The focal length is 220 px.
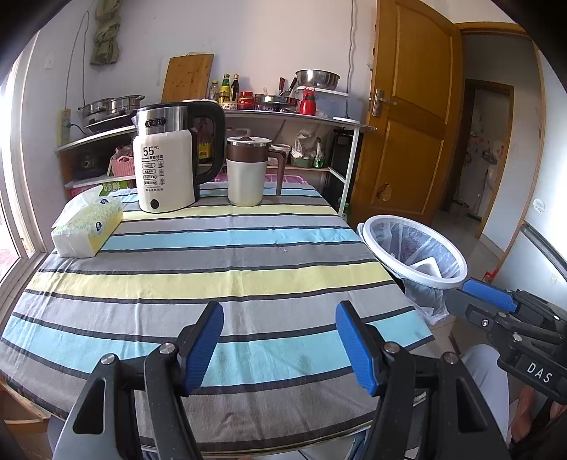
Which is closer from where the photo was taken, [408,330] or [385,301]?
[408,330]

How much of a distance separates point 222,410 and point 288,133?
150.4 centimetres

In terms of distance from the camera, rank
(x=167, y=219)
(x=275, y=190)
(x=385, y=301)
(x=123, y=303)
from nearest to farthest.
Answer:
(x=123, y=303), (x=385, y=301), (x=167, y=219), (x=275, y=190)

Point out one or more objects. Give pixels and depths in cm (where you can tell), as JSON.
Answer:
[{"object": "trash bin", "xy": [413, 253], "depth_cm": 48.3}, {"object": "striped tablecloth", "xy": [212, 279], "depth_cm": 25.5}, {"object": "tissue pack", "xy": [88, 226]}, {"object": "lidded mug", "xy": [246, 173], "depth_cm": 39.6}, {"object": "white kettle", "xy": [166, 170], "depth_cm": 35.2}, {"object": "white container", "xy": [427, 266], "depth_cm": 33.4}]

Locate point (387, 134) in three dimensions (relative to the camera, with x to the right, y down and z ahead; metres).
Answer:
(0.650, -0.685, 1.081)

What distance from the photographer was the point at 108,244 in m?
0.283

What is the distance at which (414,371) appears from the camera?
5.8cm

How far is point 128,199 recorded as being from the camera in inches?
17.23

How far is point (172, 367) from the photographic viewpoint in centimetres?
6.4

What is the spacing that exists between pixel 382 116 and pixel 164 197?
1240 mm

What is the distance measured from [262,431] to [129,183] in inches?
50.11

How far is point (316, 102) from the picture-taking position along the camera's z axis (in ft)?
3.439

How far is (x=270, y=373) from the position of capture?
16.4cm

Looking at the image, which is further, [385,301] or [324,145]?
[324,145]

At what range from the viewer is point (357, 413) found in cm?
13.1

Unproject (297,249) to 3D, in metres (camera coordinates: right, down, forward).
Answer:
(0.025, 0.003, 0.325)

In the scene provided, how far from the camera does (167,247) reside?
11.74 inches

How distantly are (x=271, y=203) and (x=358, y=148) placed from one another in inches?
40.67
